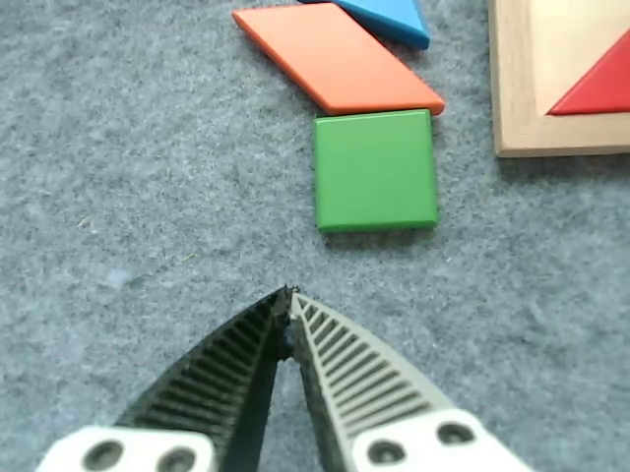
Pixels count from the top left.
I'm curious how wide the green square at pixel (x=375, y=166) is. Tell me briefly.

The green square at pixel (x=375, y=166): about 3.4 centimeters.

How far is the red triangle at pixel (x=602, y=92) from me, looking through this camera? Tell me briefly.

Roughly 12.4 centimeters from the viewpoint.

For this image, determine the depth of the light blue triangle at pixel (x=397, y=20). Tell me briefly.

The light blue triangle at pixel (x=397, y=20) sits about 13.5 centimeters away.

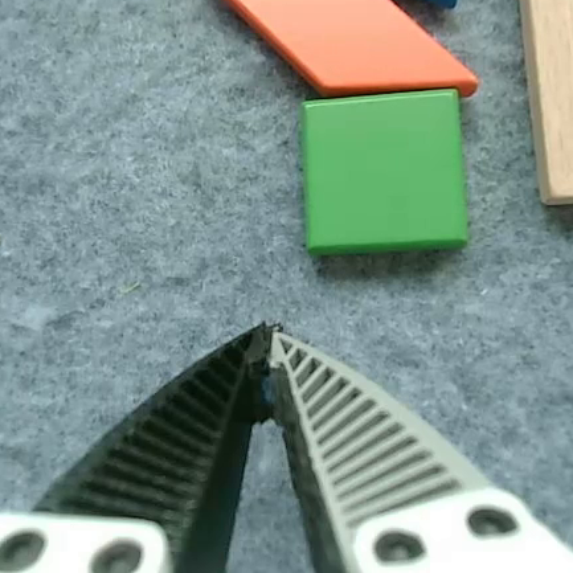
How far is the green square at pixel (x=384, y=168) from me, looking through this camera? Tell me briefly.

Roughly 13.0 centimeters from the viewpoint.

